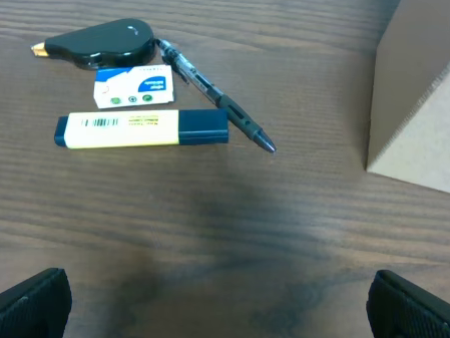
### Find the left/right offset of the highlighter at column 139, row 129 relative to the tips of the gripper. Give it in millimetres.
For the highlighter at column 139, row 129: 51 mm to the left.

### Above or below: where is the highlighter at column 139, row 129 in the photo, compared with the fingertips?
The highlighter at column 139, row 129 appears above the fingertips in the photo.

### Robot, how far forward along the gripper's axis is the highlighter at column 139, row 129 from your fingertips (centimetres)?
About 13.5 cm.

